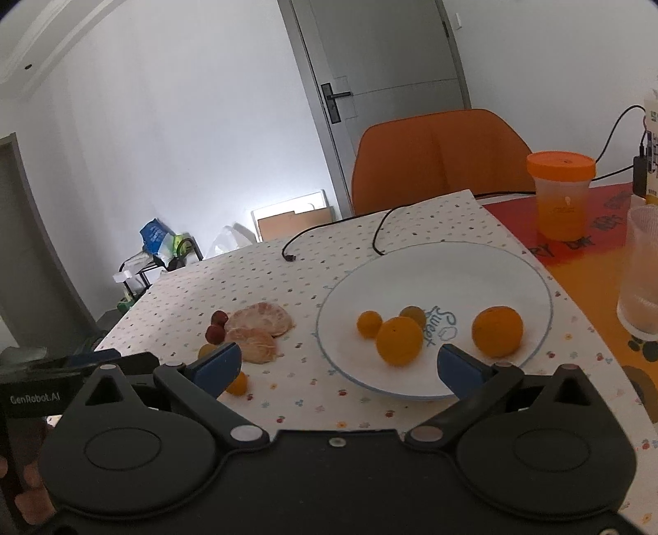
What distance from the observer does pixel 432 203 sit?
0.53 metres

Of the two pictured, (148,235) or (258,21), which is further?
(148,235)

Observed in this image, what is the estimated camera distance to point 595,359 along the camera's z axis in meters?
0.17

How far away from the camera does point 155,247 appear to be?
5.604ft

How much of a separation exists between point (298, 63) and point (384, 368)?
5.490 feet

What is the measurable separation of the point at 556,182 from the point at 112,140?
2.39m

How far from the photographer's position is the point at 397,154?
0.69 m

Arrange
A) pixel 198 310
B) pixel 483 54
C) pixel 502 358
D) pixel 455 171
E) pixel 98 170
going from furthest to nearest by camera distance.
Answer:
pixel 98 170 > pixel 483 54 > pixel 455 171 > pixel 198 310 > pixel 502 358

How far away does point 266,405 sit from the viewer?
246 millimetres

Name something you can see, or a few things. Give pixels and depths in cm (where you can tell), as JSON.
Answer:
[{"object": "white plate", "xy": [534, 280], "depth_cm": 23.2}, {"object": "ribbed glass", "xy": [641, 288]}]

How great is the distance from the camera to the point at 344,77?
4.638 feet

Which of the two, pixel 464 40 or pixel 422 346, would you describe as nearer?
pixel 422 346

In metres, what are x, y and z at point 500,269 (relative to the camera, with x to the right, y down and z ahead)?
(0.162, -0.002, 0.276)

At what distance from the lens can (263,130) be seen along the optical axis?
1.59 m

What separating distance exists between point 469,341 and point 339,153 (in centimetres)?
156.1

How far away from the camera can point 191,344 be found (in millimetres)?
354

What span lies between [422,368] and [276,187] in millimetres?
1684

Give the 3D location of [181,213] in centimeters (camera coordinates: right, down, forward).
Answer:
(-104.9, -38.8, 183.6)
